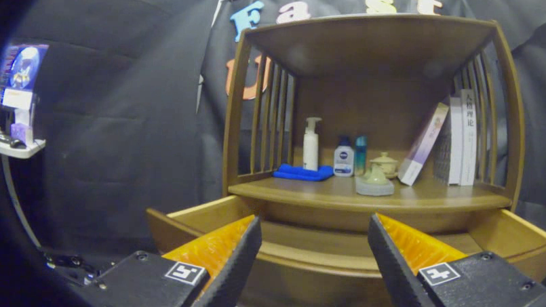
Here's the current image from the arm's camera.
Query: How do the white pump bottle at (310, 144) and the pale lidded pot at (384, 163) compare, which is closer to the camera?
Result: pale lidded pot
Query: How far back from the lens is the blue cloth at (302, 173)? (Unit: inches) Just the number.
Result: 23
Query: Which is at less depth: the point at (149, 175) or the small white-and-blue bottle at (344, 157)?
Result: small white-and-blue bottle at (344, 157)
Query: Determine whether the point at (271, 211) or the point at (209, 73) is closer to the camera.
Result: point at (271, 211)
Query: How far off is the point at (472, 138) from whoever took this picture? (Unit: inches) Just the number.
Result: 14
Query: How far apart, point to point, are the white pump bottle at (310, 144) and the small white-and-blue bottle at (344, 157)? (Unit: inches) Just the number.
Result: 5
Query: Camera distance of the point at (415, 22)? (Unit: inches) Just the number.
Result: 11
Query: Given 3.4 inches, is the point at (483, 30) nearer the camera than that?
Result: no
